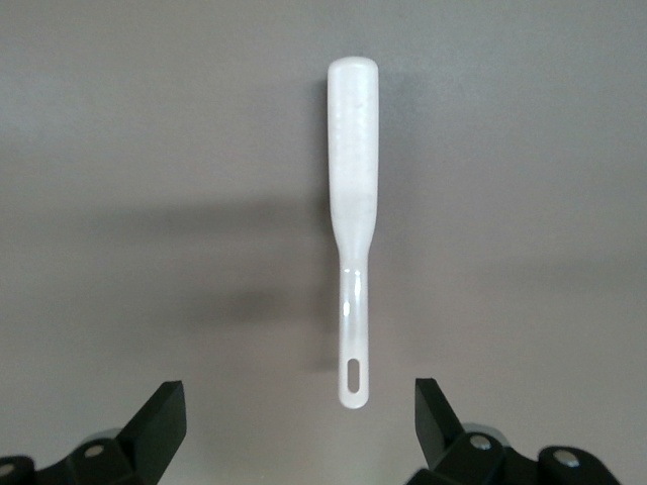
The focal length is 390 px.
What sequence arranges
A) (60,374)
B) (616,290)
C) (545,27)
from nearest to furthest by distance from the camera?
(545,27) < (616,290) < (60,374)

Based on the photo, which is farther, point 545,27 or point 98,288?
point 98,288

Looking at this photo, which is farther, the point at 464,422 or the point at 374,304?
the point at 464,422

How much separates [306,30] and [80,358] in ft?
1.26

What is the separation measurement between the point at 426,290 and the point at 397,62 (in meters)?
0.21

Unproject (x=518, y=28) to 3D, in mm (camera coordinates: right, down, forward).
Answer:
(158, -177, 318)

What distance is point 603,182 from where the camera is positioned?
0.35 metres

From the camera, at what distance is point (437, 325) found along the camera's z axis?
1.274 ft

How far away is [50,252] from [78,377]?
13.7 cm

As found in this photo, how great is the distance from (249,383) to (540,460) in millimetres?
349

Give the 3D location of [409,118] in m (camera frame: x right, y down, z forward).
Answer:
(0.072, -0.108, 0.337)

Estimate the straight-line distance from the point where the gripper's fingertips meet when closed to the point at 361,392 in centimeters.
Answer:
18.9

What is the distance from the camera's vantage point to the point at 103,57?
32.5cm

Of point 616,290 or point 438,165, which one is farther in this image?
point 616,290

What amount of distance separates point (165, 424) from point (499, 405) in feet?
1.26

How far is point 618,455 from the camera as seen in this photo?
428mm

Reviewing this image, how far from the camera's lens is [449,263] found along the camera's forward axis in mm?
372

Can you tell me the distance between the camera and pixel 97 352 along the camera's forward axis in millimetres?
397

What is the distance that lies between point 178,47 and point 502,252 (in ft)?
1.11

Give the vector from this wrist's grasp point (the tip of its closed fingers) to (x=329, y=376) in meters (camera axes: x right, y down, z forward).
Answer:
(0.014, 0.077, 0.240)

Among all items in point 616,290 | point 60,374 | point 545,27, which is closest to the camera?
point 545,27

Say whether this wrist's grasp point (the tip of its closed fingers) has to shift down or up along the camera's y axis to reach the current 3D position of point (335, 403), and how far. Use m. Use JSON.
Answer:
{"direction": "down", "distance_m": 0.109}

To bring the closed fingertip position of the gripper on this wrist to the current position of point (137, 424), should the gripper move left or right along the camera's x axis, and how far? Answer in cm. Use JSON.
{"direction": "left", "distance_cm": 4.6}

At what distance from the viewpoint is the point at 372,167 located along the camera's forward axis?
12.04 inches

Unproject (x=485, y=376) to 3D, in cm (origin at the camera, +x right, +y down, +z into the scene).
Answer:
(16.5, 13.7, 40.3)

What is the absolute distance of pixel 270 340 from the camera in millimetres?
393

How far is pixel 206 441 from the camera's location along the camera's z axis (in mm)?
425
